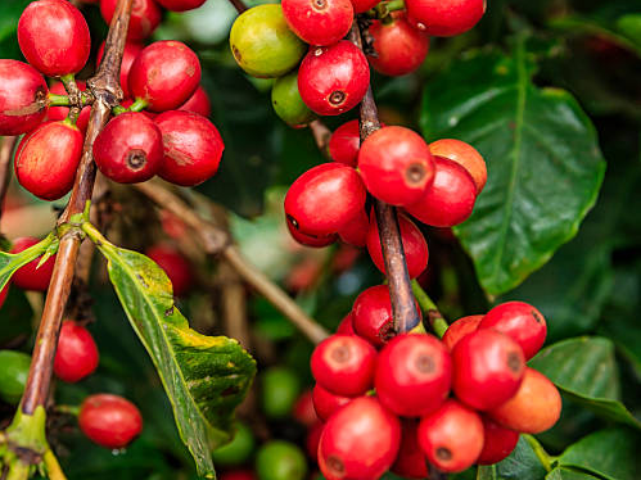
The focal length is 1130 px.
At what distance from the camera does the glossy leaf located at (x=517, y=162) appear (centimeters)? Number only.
25.2
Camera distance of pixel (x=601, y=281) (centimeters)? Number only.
28.7
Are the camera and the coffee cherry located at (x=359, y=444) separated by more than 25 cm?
No
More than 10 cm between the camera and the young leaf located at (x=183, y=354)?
Yes
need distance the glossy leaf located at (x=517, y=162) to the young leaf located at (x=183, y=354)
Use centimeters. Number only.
10.2
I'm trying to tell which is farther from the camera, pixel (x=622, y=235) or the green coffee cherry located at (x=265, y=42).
pixel (x=622, y=235)
